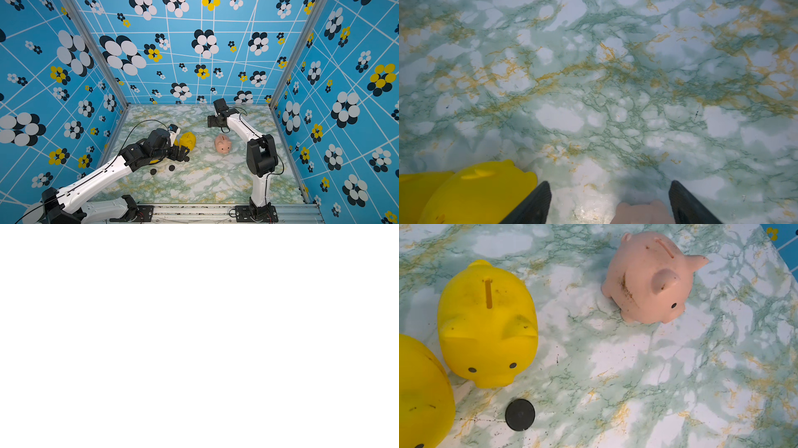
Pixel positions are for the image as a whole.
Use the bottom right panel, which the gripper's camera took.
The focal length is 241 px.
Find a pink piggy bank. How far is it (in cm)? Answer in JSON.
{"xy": [649, 277], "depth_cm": 28.6}
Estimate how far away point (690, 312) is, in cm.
40.9
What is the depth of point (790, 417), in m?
0.406
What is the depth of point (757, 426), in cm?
38.3
